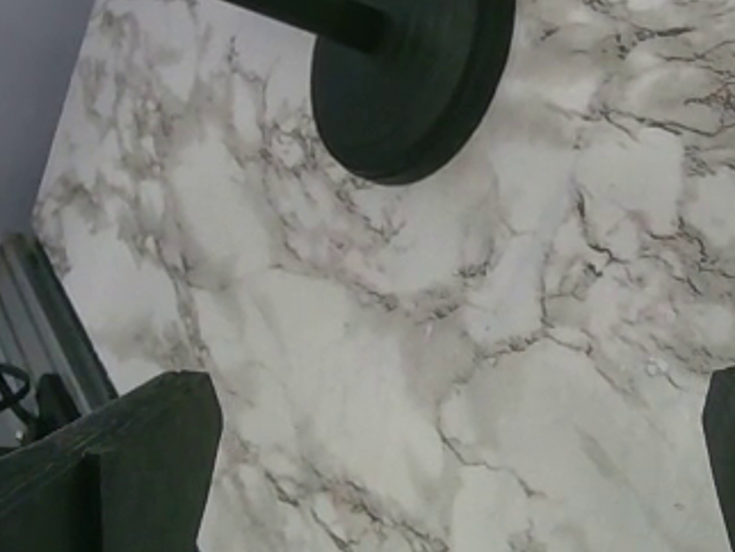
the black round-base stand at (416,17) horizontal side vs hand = Left.
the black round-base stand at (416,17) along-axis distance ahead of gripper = 202 mm.
